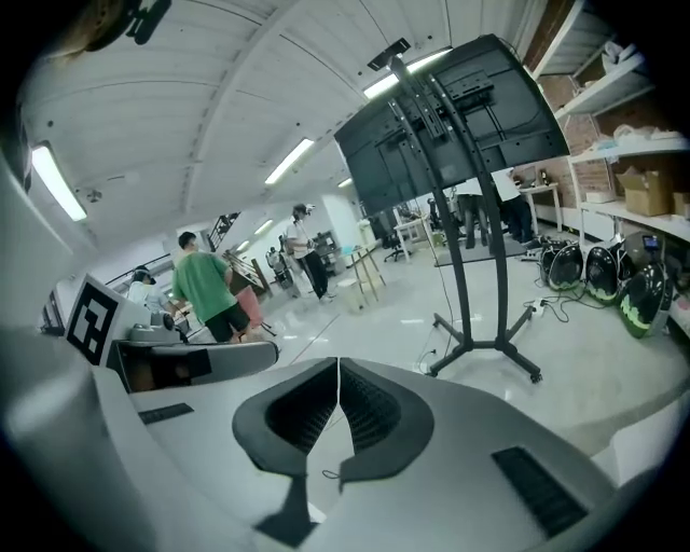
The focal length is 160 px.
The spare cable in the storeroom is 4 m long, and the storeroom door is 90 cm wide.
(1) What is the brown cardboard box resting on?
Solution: Shelf
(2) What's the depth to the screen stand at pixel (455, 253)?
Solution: 1.8 ft
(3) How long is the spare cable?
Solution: 4 m
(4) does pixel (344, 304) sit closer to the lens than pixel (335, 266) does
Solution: yep
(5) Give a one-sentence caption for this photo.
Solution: A fisheye view from a gripper shows people in a bright workshop with a large screen on a wheeled stand.
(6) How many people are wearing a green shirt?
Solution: Just one
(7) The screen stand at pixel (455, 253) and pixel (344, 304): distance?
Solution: 5.2 ft
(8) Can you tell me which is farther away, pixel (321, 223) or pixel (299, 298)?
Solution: pixel (321, 223)
